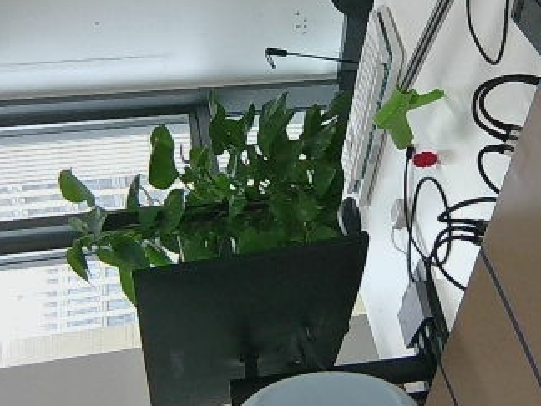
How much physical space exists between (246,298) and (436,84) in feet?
1.349

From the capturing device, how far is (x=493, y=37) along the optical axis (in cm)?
91.0

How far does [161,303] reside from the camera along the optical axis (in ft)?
3.530

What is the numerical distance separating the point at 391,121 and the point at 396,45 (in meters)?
0.229

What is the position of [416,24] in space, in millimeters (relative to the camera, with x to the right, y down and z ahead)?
(223, -275, 1165)

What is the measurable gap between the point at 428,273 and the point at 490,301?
391 mm

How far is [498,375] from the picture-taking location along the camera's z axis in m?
0.827

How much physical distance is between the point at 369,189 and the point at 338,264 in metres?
0.466

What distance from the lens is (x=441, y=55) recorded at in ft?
3.573

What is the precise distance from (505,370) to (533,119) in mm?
285

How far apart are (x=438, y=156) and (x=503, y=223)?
390 mm

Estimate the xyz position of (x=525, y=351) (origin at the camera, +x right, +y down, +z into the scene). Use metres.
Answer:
(0.250, 0.147, 0.754)

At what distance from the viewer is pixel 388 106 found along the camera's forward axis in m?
1.046

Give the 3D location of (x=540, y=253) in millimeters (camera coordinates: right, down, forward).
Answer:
(247, 47, 696)

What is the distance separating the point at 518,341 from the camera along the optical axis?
76.9 cm

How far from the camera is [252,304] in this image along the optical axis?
112.9 cm

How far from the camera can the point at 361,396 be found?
0.221 m

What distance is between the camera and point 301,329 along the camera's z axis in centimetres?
121.4
